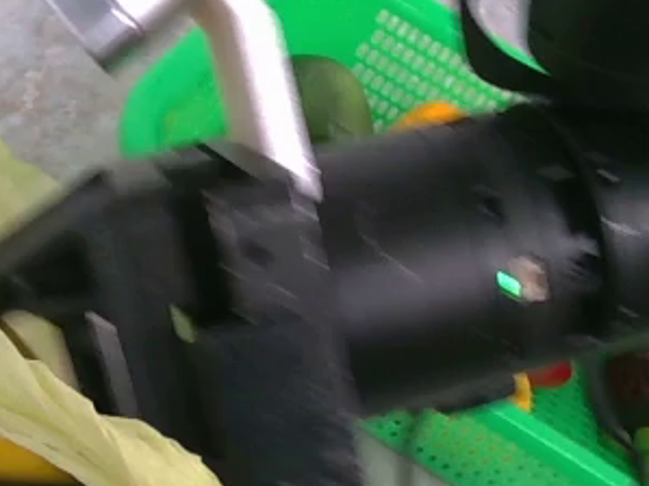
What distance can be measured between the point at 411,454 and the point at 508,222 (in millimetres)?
280

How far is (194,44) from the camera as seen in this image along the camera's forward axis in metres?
0.398

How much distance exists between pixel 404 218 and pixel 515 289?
2.3 cm

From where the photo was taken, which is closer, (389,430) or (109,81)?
(389,430)

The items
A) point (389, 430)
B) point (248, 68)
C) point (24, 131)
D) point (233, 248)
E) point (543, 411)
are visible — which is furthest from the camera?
point (543, 411)

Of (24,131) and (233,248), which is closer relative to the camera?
(233,248)

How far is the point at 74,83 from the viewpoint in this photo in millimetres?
485

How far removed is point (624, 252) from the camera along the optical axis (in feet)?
0.504

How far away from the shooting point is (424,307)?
149mm

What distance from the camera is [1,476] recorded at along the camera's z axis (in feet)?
0.461

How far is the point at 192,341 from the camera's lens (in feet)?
0.411

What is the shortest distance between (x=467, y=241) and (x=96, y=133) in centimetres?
35.7

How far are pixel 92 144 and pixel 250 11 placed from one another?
33.9 centimetres

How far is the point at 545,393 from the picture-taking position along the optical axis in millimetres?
487

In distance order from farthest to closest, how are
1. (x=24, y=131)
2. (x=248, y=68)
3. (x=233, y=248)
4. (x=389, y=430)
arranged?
(x=24, y=131) > (x=389, y=430) > (x=248, y=68) > (x=233, y=248)

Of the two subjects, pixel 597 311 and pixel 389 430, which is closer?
pixel 597 311

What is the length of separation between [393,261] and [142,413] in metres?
0.050

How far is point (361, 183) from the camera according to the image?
0.153 meters

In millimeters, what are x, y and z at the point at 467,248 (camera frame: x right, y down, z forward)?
(25, 1, 150)

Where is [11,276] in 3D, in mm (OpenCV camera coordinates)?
(-49, 5, 129)

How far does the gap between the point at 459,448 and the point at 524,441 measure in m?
0.056

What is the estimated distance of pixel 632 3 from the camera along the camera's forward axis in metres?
0.135

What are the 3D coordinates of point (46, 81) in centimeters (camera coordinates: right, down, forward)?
(-15.8, -9.2, 47.7)
